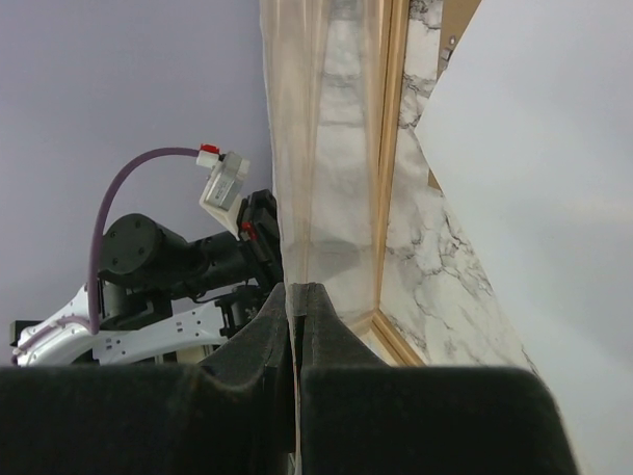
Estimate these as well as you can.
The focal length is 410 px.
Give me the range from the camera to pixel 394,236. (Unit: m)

approx. 0.402 metres

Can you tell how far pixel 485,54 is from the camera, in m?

approx. 0.255 metres

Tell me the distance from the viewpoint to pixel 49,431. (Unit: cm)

approx. 3.1 centimetres

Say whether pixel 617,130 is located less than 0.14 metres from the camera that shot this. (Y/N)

N

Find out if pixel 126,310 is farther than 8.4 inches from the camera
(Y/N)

Y

